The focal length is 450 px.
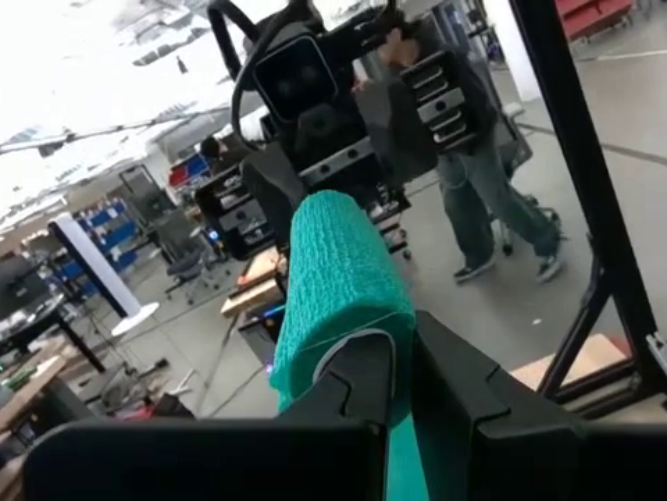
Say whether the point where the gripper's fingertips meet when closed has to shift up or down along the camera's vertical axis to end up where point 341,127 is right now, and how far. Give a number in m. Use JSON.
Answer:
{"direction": "up", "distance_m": 0.093}

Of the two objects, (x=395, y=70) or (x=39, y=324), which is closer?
(x=395, y=70)

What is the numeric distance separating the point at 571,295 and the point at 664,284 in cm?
40.7

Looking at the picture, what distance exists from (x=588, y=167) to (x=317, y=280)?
55.6cm

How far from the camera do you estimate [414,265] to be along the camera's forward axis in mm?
3382

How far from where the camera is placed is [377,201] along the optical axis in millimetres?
269

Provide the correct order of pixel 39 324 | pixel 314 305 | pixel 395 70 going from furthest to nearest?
pixel 39 324
pixel 395 70
pixel 314 305

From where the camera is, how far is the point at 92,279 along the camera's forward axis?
9.775 feet

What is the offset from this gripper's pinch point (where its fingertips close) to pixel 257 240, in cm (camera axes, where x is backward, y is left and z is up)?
(-16.3, 6.1, 2.6)

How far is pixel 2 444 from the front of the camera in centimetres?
212.8

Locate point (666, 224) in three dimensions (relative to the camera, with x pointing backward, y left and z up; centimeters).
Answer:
(-227.3, -176.7, 13.6)

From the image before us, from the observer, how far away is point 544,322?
2.141 m

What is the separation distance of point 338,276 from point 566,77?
0.525 m

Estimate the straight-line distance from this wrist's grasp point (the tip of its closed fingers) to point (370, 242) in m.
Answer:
0.030

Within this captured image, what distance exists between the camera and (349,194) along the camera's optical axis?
262mm

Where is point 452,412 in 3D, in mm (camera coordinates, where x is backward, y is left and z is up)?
(-68, -18, -25)

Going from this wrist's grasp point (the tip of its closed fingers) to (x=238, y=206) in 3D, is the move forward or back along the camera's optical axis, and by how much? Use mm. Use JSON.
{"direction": "forward", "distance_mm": 156}

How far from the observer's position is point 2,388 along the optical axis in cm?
164.9

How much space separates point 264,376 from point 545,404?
3076 millimetres

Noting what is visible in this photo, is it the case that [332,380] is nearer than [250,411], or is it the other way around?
[332,380]

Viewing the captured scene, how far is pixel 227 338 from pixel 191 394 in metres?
0.690

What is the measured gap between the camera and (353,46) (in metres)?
0.252

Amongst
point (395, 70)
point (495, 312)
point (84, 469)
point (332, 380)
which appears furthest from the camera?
point (495, 312)

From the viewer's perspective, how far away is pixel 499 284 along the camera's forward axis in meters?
2.626

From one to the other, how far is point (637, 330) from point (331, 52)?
0.628 m

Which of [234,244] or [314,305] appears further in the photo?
[234,244]

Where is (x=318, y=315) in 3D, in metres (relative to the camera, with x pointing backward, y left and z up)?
(-0.095, 0.003, -0.014)
